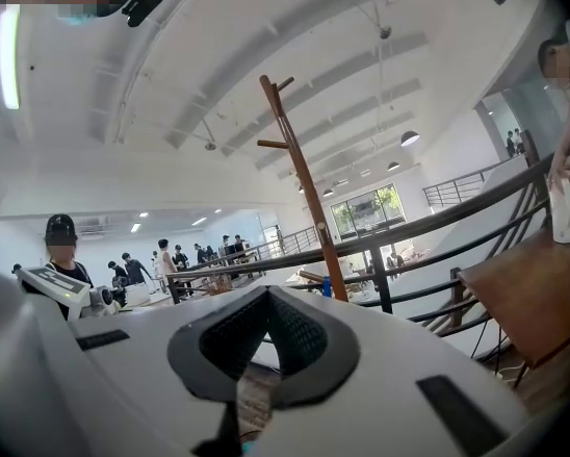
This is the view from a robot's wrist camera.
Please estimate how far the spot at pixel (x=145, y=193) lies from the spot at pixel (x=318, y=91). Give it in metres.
4.41 m
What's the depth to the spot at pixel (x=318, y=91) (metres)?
2.60 m
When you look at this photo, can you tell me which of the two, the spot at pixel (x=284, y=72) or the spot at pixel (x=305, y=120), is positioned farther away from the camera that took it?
The spot at pixel (x=305, y=120)
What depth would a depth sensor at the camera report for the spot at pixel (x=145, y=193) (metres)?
2.61 m
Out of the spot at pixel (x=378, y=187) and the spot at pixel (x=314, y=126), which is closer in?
The spot at pixel (x=314, y=126)
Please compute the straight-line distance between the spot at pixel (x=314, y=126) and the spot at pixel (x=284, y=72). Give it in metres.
2.12 m
